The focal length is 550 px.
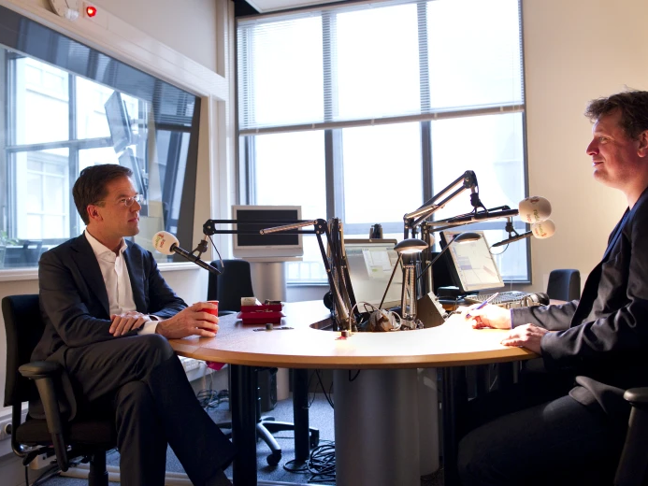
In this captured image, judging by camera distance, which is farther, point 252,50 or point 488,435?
point 252,50

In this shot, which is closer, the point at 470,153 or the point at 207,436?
the point at 207,436

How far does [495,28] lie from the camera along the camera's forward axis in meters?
4.28

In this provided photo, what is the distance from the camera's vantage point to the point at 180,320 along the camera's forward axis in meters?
1.77

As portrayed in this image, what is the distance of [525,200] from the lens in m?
1.97

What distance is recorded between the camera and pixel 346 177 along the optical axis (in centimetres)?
466

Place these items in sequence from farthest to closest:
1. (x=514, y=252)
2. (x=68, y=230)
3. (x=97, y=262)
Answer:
(x=514, y=252) > (x=68, y=230) > (x=97, y=262)

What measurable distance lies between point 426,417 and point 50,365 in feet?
5.70

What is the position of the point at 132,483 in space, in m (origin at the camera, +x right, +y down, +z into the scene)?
(-0.55, 0.69, 1.57)

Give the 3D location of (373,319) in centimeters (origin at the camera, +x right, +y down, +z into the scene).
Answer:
(18, 27, 195)

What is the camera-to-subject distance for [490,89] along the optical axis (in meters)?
4.29

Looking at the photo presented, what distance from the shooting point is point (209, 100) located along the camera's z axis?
4463 millimetres

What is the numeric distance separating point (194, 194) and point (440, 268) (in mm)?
2292

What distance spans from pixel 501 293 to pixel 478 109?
207 centimetres

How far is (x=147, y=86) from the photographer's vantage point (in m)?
3.85

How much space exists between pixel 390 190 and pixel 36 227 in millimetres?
2691

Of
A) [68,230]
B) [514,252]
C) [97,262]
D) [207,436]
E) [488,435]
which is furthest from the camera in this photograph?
[514,252]

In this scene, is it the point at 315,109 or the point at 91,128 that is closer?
the point at 91,128

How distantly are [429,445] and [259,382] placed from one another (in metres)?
1.45

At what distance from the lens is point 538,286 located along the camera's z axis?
4163mm

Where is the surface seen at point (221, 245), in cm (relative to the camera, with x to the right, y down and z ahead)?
(-88, 2, 466)

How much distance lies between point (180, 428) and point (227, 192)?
320cm

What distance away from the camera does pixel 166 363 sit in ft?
5.50
